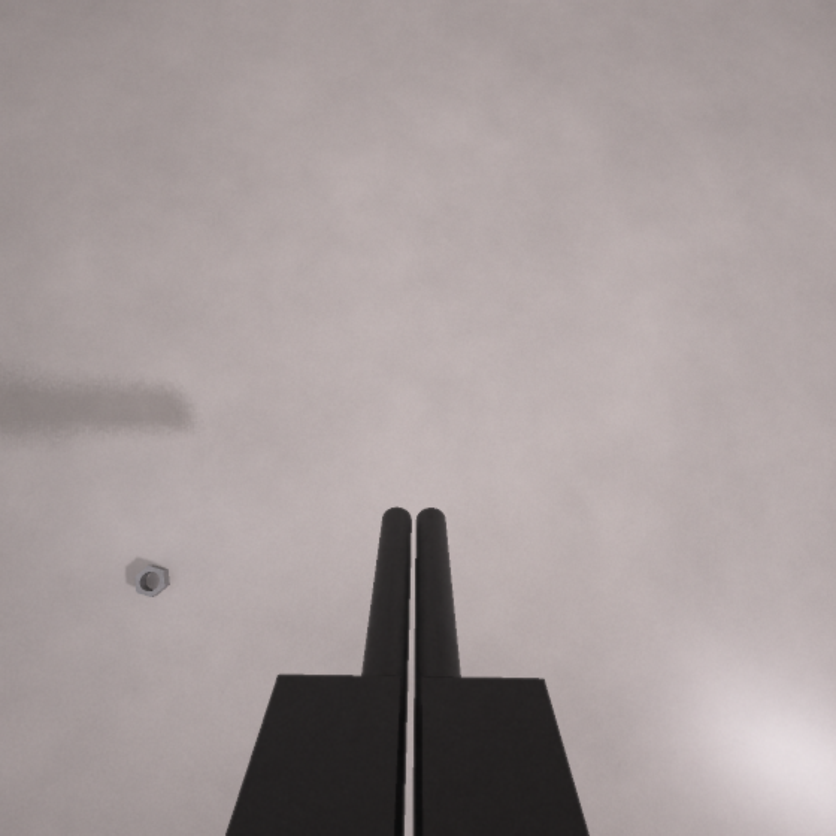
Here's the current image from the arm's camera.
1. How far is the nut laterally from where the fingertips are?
left: 3.8 inches
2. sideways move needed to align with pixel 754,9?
right: 7.5 inches
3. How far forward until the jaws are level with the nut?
1.7 inches
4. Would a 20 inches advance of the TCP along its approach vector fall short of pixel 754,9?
no
